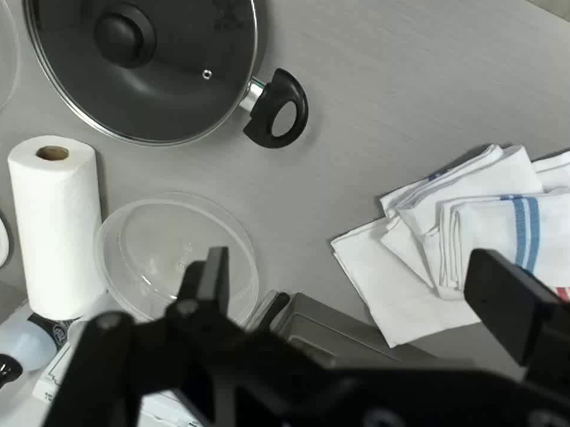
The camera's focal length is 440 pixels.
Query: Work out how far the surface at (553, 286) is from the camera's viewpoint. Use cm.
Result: In this image, the depth of the surface at (553, 286) is roughly 59.0 cm.
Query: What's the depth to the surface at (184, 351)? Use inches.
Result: In this image, the depth of the surface at (184, 351) is roughly 4.3 in.
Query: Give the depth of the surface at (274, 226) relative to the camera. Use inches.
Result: From where the picture was taken, the surface at (274, 226) is about 25.4 in away.
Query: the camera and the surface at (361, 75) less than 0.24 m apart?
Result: No.
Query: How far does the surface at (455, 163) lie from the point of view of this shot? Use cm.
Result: The range from the camera to the surface at (455, 163) is 55.5 cm.
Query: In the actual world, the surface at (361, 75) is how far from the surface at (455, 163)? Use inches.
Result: The real-world distance between the surface at (361, 75) and the surface at (455, 163) is approximately 6.4 in.
